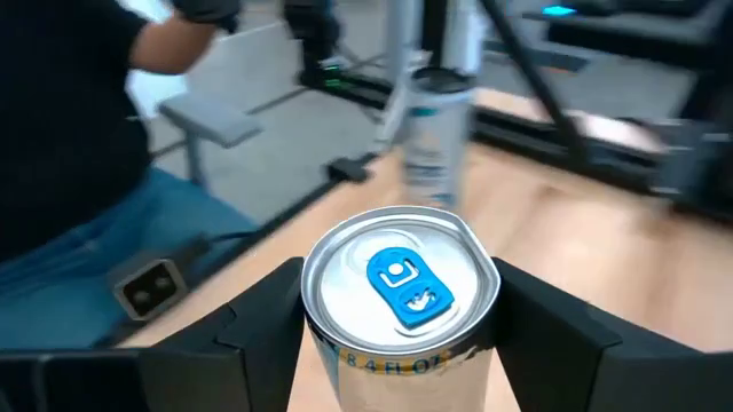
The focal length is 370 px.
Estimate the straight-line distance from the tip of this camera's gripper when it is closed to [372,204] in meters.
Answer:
0.319

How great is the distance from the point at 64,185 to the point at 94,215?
0.073 metres

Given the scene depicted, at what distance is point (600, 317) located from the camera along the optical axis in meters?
0.069

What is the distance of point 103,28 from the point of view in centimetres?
59.1

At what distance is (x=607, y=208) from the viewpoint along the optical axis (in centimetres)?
41.0

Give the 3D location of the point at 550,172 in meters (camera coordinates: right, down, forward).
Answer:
(0.235, -0.046, 0.466)

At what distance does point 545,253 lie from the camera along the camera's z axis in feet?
1.187

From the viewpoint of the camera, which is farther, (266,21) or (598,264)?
(266,21)

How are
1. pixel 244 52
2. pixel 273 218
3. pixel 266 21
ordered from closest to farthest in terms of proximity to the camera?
pixel 273 218
pixel 244 52
pixel 266 21

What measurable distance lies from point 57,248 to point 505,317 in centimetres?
71.7

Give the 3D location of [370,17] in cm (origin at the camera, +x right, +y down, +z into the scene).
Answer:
(5.8, -153.0, 297.7)

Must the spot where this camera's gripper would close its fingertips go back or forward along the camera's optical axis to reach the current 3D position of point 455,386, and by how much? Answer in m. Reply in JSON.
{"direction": "back", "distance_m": 0.018}

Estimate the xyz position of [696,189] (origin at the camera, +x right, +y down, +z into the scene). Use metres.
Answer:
(0.356, -0.020, 0.394)

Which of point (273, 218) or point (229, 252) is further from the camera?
point (273, 218)

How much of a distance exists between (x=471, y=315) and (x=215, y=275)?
316 mm

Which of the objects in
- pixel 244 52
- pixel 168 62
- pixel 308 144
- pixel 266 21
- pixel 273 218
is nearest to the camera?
pixel 273 218

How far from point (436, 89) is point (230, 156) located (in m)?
1.861

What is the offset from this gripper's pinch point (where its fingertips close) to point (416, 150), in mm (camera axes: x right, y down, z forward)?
(36, -69, 216)

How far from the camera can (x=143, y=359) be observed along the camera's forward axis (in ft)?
0.125

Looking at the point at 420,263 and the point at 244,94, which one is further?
the point at 244,94

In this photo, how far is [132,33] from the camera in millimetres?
625

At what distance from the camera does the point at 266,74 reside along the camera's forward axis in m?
2.805

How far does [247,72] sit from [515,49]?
2.777m

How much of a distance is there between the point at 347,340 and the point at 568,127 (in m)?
0.454

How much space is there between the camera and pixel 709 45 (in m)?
0.670

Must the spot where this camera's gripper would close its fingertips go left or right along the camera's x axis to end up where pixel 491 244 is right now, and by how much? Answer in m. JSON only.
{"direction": "right", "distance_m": 0.118}

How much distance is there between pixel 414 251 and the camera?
10.0 cm
